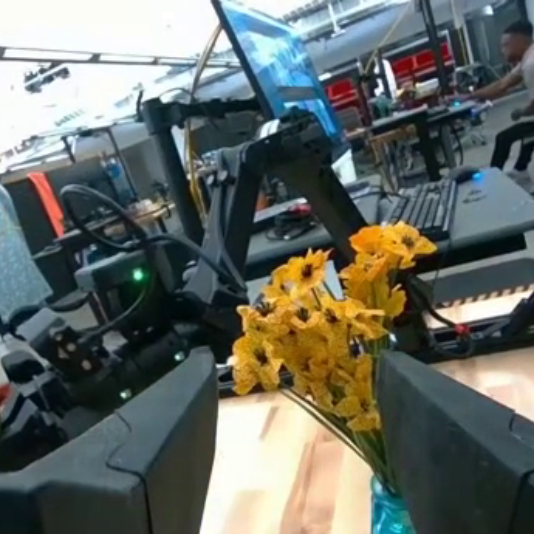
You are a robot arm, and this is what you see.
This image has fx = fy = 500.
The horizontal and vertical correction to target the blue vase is 90 millimeters to the right and 236 millimeters down.
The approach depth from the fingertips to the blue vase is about 184 millimeters.
